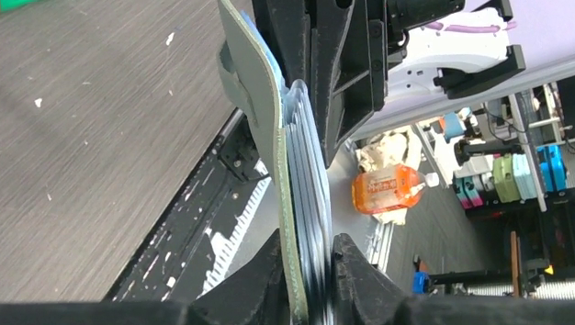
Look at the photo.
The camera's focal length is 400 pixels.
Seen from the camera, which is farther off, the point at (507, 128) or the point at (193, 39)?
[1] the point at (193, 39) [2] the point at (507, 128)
[2] the point at (507, 128)
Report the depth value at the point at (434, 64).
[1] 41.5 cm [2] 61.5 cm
[1] 41.5 cm
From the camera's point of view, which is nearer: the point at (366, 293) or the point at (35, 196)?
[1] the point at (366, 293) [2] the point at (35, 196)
[1] the point at (366, 293)
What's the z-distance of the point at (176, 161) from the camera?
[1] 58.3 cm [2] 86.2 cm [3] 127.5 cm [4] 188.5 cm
[1] 58.3 cm
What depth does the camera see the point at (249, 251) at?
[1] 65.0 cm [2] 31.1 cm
[1] 65.0 cm
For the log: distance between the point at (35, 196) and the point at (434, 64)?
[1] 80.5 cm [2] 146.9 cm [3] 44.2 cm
[3] 44.2 cm
